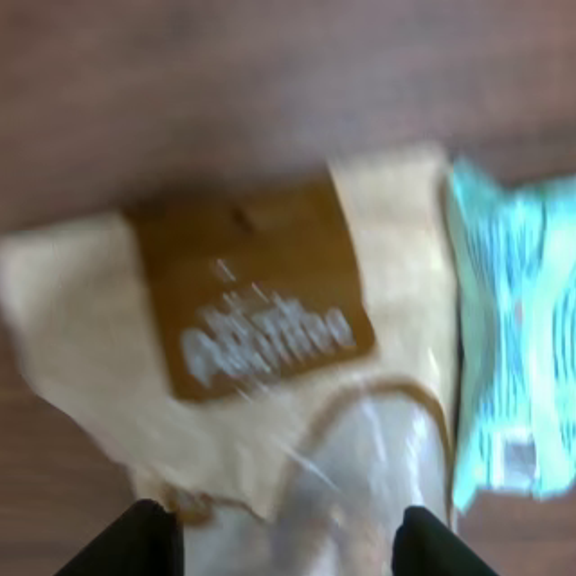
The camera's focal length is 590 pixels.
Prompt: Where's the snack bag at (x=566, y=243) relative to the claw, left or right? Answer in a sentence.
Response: That's right.

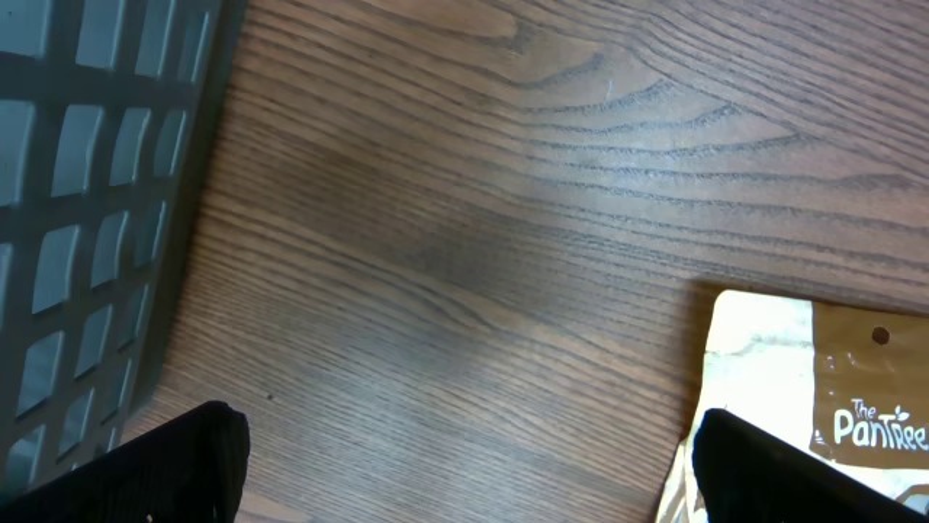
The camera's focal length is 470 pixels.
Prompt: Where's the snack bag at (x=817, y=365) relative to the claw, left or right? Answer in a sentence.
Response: That's right.

